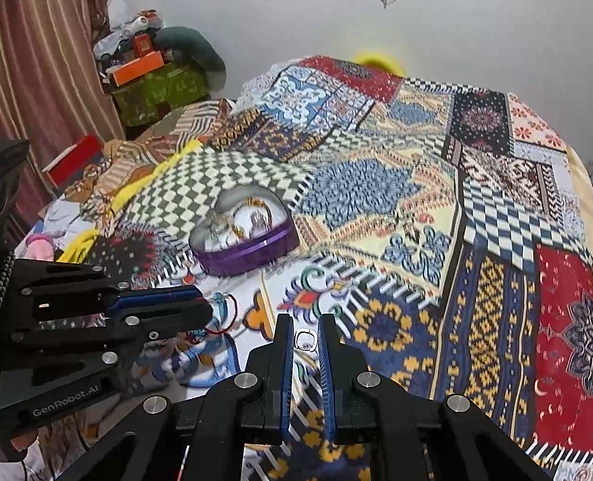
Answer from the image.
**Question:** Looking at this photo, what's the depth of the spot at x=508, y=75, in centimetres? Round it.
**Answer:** 88 centimetres

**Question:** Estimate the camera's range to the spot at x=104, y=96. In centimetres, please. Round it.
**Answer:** 136 centimetres

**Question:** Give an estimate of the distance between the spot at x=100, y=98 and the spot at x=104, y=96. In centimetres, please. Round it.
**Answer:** 3 centimetres

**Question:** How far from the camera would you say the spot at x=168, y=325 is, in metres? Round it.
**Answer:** 0.14 metres

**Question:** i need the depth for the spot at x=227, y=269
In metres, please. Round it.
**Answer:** 0.26 metres

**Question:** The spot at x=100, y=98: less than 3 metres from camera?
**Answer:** Yes

